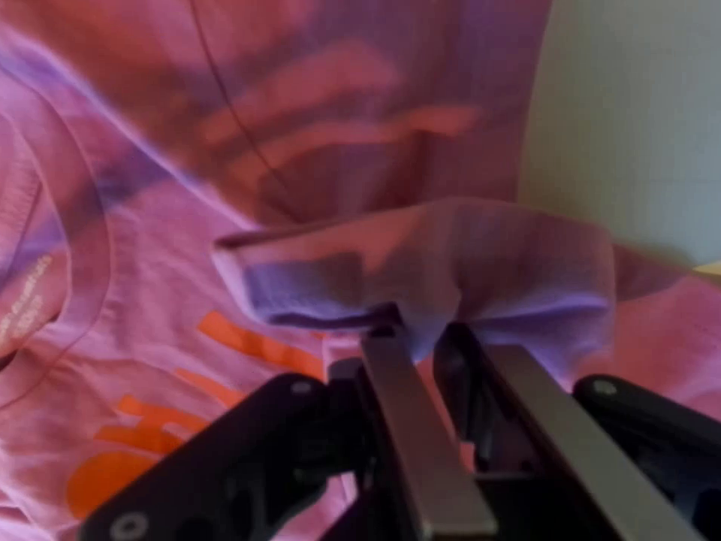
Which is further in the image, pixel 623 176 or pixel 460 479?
pixel 623 176

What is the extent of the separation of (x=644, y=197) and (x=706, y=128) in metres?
0.024

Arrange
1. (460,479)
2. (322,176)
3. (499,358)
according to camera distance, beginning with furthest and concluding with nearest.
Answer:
(322,176) → (499,358) → (460,479)

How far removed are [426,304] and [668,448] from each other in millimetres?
57

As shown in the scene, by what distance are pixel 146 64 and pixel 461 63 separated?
78mm

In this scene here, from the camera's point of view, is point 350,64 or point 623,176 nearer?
point 350,64

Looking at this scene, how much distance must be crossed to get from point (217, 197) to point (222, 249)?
0.62 inches

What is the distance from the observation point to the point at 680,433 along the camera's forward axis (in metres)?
0.111

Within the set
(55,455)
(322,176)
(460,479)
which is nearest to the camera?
(460,479)

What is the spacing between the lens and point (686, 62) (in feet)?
0.500

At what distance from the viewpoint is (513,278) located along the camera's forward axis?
0.482 ft

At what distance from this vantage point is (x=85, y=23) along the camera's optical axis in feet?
0.405

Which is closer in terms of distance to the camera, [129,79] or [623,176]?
[129,79]

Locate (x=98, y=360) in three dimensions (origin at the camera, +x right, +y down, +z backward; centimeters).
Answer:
(-8.8, 3.0, -17.9)

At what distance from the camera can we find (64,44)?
0.122 metres

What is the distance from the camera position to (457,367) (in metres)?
0.147

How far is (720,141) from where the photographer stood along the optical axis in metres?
0.166

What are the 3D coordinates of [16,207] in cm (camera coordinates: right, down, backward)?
(-9.6, -1.8, -14.7)

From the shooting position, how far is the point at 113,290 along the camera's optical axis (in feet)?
0.535

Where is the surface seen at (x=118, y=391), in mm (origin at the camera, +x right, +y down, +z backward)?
(-85, 42, -187)

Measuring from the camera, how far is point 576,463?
9.1cm

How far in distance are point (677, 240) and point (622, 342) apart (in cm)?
3.7

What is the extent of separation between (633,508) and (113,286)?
0.469 feet
